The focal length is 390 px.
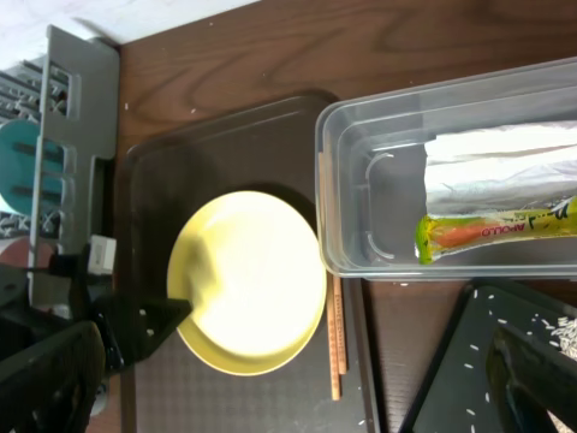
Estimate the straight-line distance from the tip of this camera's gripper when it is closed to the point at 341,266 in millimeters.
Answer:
194

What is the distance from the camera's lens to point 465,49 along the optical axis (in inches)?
14.37

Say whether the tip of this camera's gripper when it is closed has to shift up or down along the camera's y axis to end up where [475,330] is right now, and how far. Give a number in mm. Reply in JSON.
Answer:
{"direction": "down", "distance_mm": 62}

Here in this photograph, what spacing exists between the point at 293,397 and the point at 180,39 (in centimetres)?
45.3

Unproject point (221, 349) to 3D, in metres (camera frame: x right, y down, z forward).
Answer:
(-0.071, 0.142, 0.417)

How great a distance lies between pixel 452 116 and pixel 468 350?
0.200 meters

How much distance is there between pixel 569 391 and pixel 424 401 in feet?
0.997

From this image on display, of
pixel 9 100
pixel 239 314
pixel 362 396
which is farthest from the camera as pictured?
pixel 9 100

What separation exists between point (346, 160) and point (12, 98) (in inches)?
19.10

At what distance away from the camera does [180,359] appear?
17.25 inches

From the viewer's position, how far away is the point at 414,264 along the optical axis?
0.351 meters

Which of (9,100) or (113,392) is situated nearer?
(113,392)

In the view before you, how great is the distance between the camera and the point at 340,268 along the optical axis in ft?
0.919

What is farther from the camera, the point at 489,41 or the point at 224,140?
the point at 224,140

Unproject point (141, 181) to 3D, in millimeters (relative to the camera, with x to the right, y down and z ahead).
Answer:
(-187, -45, 496)

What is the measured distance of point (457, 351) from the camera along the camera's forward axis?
33.1 cm

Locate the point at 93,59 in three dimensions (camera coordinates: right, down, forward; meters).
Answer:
(-0.256, -0.206, 0.508)

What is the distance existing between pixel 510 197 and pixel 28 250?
1.608ft

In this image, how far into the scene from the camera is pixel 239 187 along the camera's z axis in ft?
1.435

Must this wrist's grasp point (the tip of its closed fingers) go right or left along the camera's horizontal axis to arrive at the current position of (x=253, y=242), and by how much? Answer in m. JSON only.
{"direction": "left", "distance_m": 0.038}

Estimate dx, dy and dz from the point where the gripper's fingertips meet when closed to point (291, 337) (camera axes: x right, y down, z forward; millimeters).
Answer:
(3, 86, 293)

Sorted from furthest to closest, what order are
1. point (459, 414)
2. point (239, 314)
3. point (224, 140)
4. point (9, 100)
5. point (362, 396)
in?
point (9, 100)
point (224, 140)
point (239, 314)
point (362, 396)
point (459, 414)

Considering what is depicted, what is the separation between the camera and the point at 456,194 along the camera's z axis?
0.332 metres

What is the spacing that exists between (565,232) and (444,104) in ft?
0.445

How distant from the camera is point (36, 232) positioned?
0.422 metres

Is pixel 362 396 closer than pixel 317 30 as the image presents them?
Yes

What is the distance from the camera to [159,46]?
0.521 m
